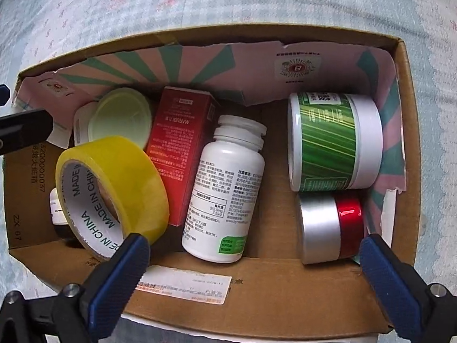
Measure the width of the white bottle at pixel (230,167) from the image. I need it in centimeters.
about 4.5 cm
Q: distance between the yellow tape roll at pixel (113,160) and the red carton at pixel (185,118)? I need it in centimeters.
about 6.3 cm
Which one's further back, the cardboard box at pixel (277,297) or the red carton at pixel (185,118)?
the red carton
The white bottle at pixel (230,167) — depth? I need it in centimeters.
about 16.6 cm
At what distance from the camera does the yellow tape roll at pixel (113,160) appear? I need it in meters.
about 0.140 m
